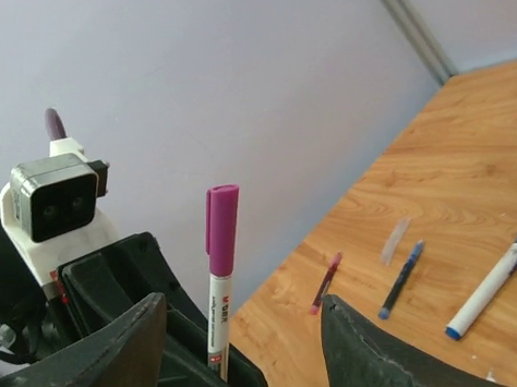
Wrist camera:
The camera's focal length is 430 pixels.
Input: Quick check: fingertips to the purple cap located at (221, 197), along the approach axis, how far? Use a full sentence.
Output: The gripper's remaining advance to be level with the purple cap located at (221, 197) is 0.041 m.
